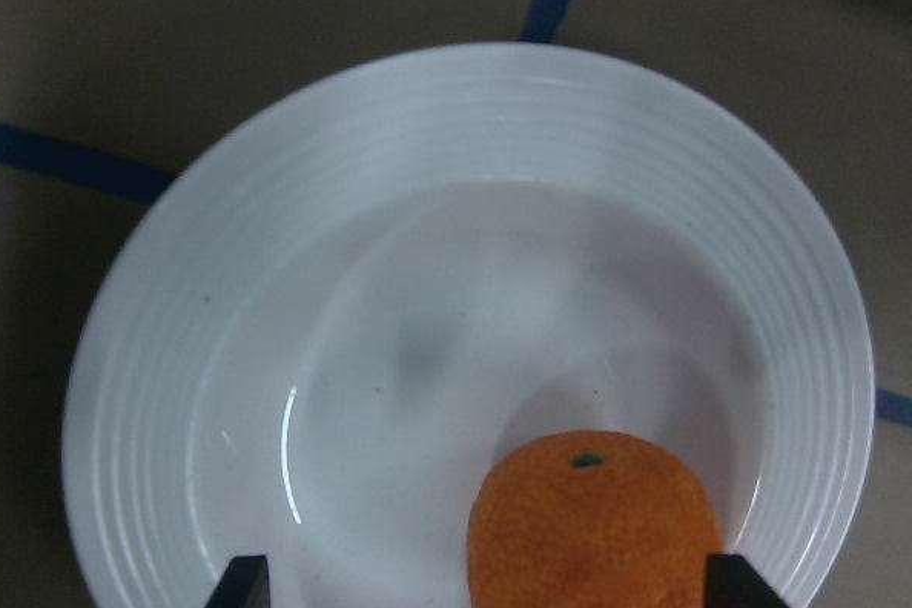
hand-cam up/down offset from the tool axis to the plate at pixel <456, 254>:
up by 71 mm
in-plane offset from the tool axis to the orange at pixel <593, 525>:
right by 29 mm, then up by 4 mm
fingertip advance needed to reach the orange at pixel <593, 525>:
16 mm
